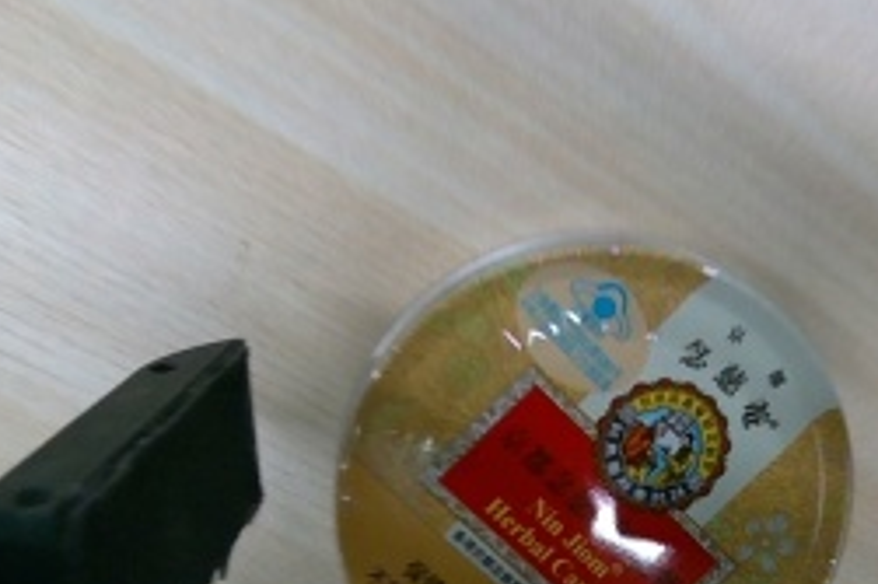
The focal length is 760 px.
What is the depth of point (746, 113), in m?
0.118
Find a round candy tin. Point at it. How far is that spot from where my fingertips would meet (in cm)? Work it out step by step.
Where the fingertips would meet: pixel (576, 372), depth ≈ 11.2 cm
Round candy tin: pixel (596, 477), depth ≈ 10.0 cm
Ahead = object depth − fingertip depth = 10.0 − 11.2 = -1.2 cm
Right of the fingertips ≈ 0.2 cm
Down from the fingertips ≈ 1.3 cm
Distance = √(ahead² + right² + down²) = √((-1.2)² + 0.2² + 1.3²) = 1.8 cm
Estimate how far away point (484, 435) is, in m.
0.098
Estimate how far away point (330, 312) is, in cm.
11.7
